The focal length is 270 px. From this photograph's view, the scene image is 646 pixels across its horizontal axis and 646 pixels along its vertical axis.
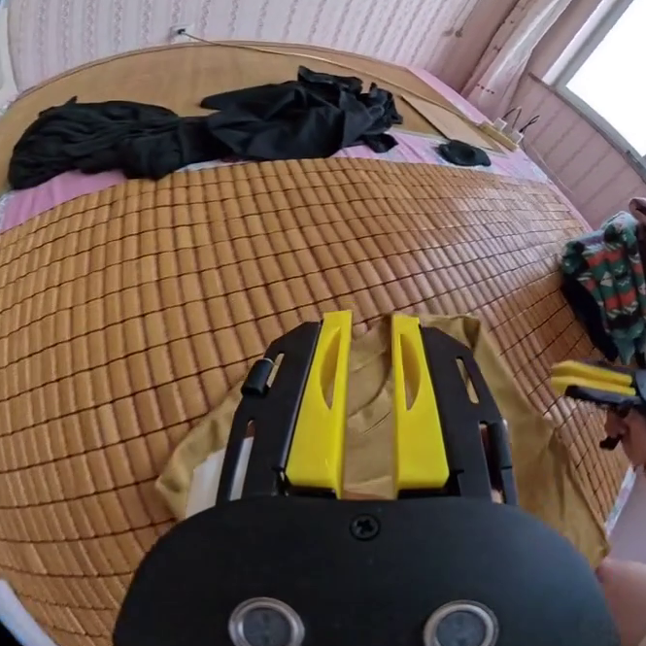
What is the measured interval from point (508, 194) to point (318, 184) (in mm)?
628

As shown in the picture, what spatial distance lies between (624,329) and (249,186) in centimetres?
84.8

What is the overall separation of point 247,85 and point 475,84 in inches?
68.31

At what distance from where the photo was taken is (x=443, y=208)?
529 millimetres

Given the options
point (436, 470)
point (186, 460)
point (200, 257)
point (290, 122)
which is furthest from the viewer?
point (290, 122)

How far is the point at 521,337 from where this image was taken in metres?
0.41

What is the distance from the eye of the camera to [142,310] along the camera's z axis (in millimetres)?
309

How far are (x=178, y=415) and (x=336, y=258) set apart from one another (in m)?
0.29

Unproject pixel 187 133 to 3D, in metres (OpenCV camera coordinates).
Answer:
(-0.278, -0.350, 0.424)

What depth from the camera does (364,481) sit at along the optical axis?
0.899 feet

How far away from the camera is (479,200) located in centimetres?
59.0

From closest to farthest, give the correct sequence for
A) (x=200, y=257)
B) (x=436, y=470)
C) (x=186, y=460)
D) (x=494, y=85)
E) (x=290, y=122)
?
(x=436, y=470)
(x=186, y=460)
(x=200, y=257)
(x=290, y=122)
(x=494, y=85)

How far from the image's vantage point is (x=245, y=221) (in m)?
0.40

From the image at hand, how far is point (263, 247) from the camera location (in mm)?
385

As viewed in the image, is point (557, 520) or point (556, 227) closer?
point (557, 520)

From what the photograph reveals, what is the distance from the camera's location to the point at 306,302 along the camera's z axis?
35.9 cm

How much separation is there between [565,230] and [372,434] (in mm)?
997

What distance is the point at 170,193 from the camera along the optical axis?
1.296 ft

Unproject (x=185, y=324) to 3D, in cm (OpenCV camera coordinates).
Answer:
(-16.6, 0.3, 31.3)

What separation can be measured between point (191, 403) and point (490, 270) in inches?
21.40

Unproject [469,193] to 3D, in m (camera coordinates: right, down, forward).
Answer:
(0.369, -0.338, 0.592)

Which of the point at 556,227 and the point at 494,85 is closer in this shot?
the point at 556,227

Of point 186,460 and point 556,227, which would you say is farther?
point 556,227
